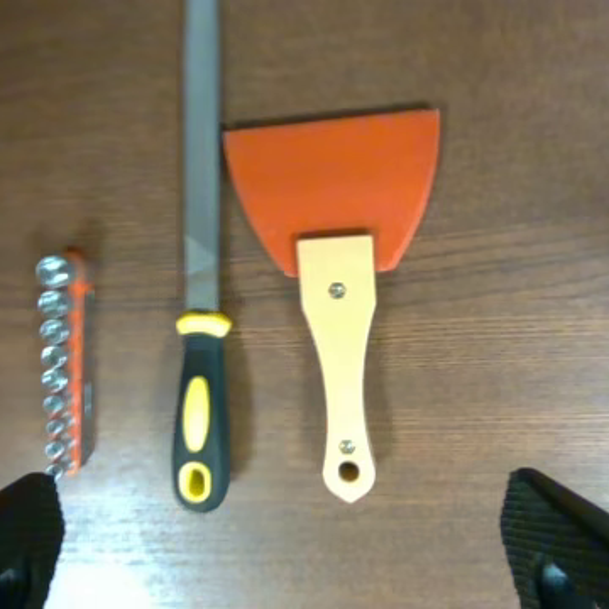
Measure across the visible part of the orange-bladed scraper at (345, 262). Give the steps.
Real size ≈ 17.3 cm
Opposite edges: (330, 121), (370, 485)
Apparent size = √((370 - 330)² + (485 - 121)²) = 366 px
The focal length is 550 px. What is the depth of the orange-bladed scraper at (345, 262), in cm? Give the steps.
Distance from the camera = focal length × real size / apparent size = 550 × 17.3 / 366 = 26.0 cm
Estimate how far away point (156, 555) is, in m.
0.309
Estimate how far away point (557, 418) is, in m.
0.259
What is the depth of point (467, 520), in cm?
27.5
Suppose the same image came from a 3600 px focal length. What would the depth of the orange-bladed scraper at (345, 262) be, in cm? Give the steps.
Distance from the camera = focal length × real size / apparent size = 3600 × 17.3 / 366 = 170.2 cm
